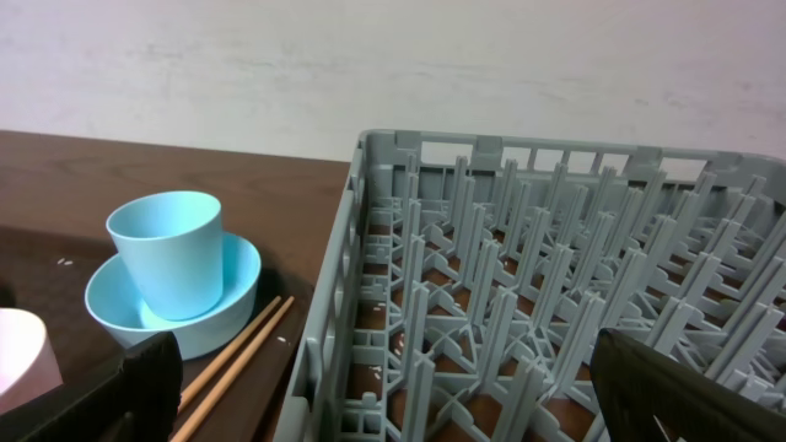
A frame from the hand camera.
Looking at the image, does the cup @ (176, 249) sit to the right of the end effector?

No.

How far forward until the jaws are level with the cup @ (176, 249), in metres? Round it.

0.17 metres.

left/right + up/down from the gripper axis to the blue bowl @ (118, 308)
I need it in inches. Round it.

8 inches left and 4 inches down.

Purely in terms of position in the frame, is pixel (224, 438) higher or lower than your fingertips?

Lower.

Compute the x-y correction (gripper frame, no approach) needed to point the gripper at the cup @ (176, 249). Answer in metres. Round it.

0.15 metres left and 0.06 metres down.

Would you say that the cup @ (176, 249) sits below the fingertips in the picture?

No.

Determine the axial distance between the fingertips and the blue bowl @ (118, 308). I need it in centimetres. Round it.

17 centimetres.

